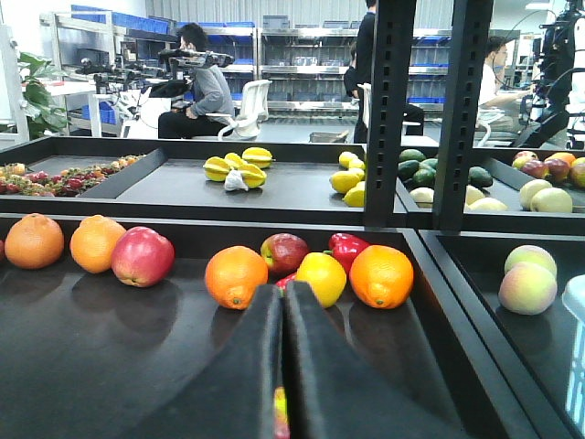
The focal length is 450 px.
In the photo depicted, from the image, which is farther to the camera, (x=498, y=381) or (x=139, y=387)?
(x=139, y=387)

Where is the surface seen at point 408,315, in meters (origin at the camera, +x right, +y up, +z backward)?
(0.183, -0.167, -0.660)

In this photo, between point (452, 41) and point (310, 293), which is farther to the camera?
point (452, 41)

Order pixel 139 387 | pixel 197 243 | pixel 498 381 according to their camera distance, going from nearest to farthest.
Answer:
pixel 498 381, pixel 139 387, pixel 197 243

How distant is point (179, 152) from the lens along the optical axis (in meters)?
1.601

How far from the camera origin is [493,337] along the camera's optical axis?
497 millimetres

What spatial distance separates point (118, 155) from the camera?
1.611 meters

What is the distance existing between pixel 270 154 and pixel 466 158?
80.1cm

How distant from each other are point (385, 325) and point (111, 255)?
42.8cm

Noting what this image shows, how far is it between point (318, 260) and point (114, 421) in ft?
1.063

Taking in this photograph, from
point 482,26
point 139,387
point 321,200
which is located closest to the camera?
point 139,387

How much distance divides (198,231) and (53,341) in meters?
0.301

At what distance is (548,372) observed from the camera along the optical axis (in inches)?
21.48

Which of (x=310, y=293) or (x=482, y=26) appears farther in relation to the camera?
(x=482, y=26)

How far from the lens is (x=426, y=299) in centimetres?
62.1

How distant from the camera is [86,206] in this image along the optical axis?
927 mm

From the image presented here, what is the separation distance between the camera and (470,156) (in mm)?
766

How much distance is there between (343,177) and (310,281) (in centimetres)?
61.2

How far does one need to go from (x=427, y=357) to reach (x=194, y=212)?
0.532 m

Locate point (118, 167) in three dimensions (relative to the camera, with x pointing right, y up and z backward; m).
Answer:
(-0.506, 0.100, -1.398)

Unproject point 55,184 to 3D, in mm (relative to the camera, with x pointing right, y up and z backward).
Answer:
(-604, 42, -1210)

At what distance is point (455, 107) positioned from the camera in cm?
74.8

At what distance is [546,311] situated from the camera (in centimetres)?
67.8
